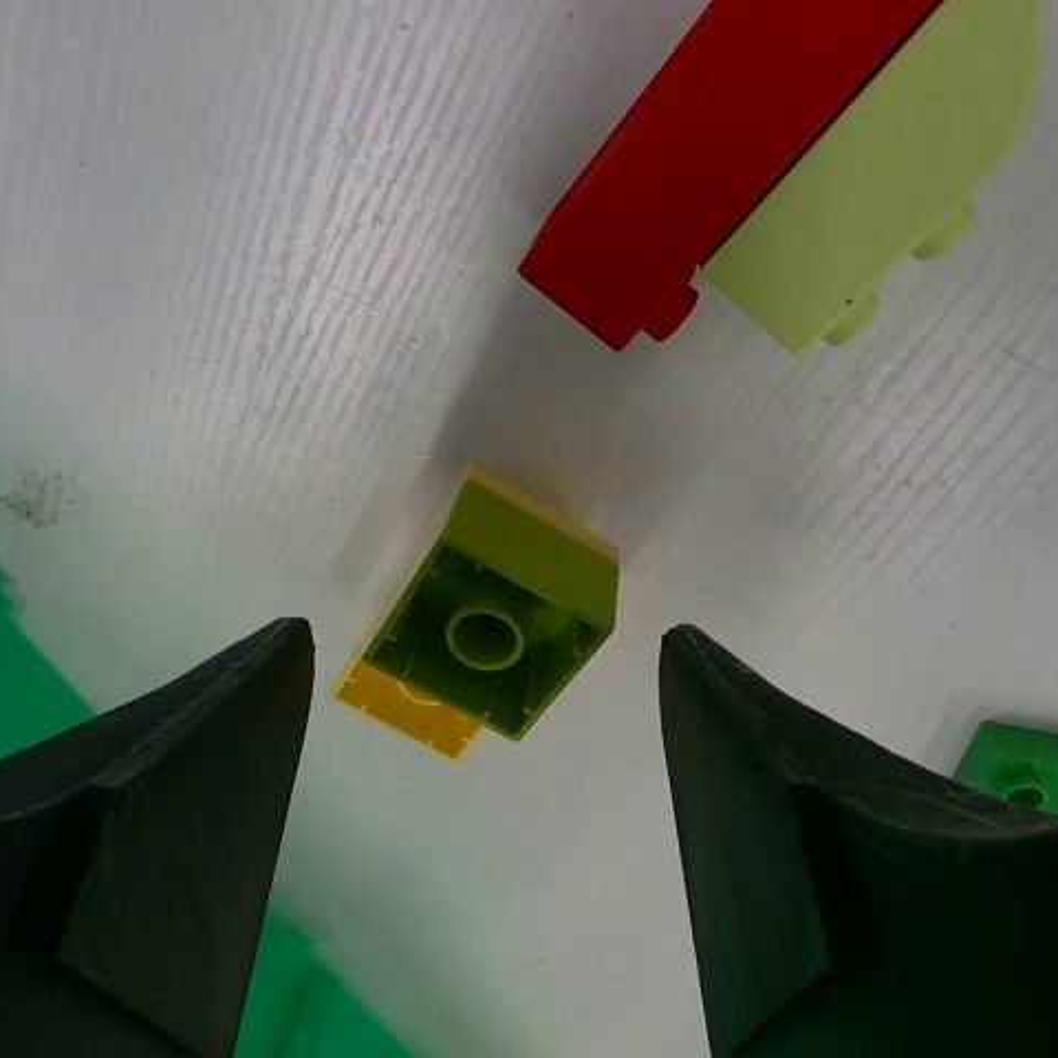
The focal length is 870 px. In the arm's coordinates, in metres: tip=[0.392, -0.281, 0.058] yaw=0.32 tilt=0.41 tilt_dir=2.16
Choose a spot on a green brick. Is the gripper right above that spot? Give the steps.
Green brick: pixel (1056, 772)
Spot straight below the gripper: (479, 641)
Offset right in the picture ≈ 0.119 m
Offset up in the picture ≈ -0.042 m
Picture right, in the arm's axes = (cos(yaw), sin(yaw)) = (cos(0.32), sin(0.32)) = (0.949, 0.315)
Picture up, in the arm's axes = (-sin(yaw), cos(yaw)) = (-0.315, 0.949)
Move = offset right * picture right + offset up * picture up = 0.119 * (0.949, 0.315) + (-0.042) * (-0.315, 0.949) = (0.126, -0.002) m
Target = tip + move = (0.392, -0.281) + (0.126, -0.002) = (0.518, -0.283) m
Distance to move = sqrt(0.126^2 + (-0.002)^2) = 0.126 m
Lined up (within 0.02 m)? 0.126 >= 0.02, so no
